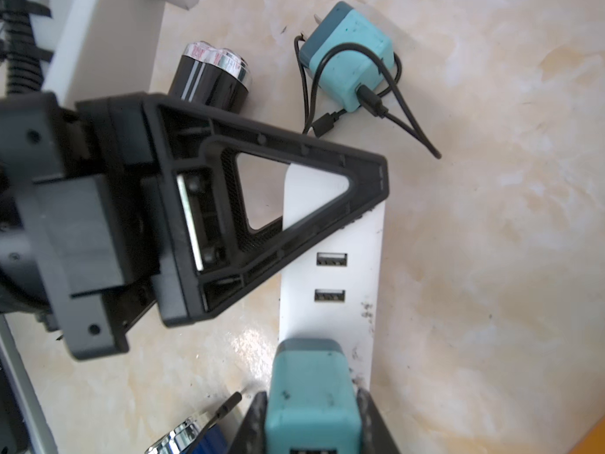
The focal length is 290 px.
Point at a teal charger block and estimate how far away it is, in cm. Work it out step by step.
Position in the image: (314, 423)
Endpoints: (265, 429), (361, 429)
Apparent size = 361 - 265 = 96 px
Physical size ~ 2.5 cm
Depth = focal length * physical size / apparent size = 290 * 2.5 / 96 = 7.6 cm
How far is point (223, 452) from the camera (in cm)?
18.7
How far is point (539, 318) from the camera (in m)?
0.153
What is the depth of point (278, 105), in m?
0.220
